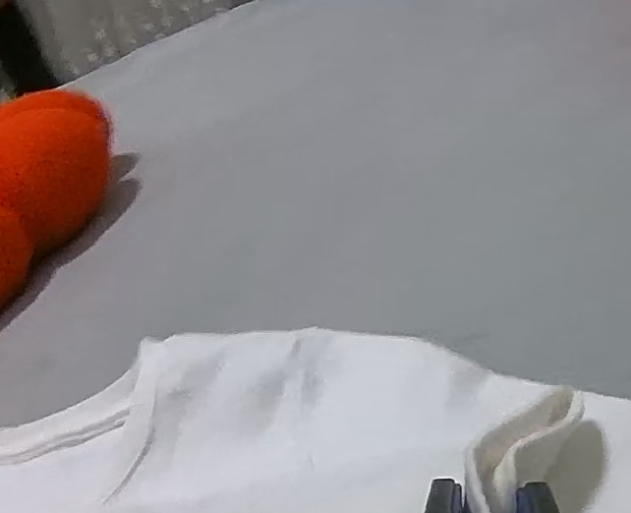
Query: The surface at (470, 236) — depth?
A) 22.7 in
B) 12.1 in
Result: B
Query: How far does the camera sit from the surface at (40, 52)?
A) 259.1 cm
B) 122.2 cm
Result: A
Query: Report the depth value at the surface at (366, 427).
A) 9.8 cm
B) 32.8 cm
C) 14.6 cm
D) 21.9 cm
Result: D
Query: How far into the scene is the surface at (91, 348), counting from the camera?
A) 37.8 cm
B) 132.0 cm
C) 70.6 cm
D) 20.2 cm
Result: A
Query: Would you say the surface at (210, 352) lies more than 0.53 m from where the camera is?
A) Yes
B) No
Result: B
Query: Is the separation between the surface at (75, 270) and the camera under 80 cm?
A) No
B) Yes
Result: B
